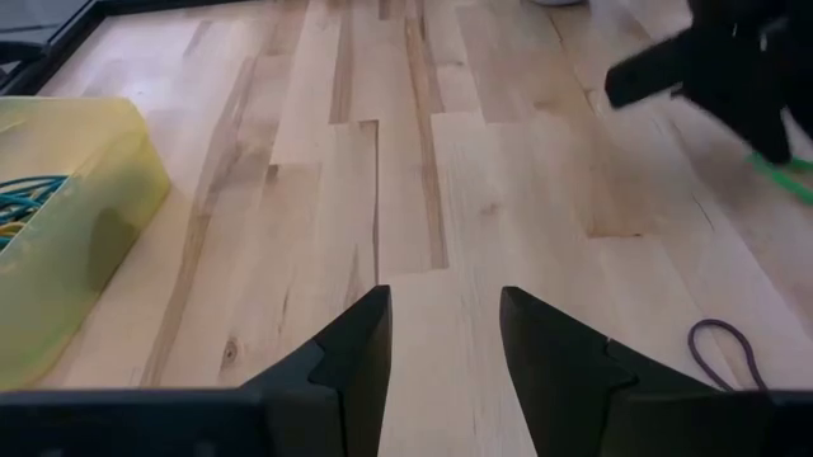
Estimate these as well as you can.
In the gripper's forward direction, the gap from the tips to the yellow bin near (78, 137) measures 21 cm.
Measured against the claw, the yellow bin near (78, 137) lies left.
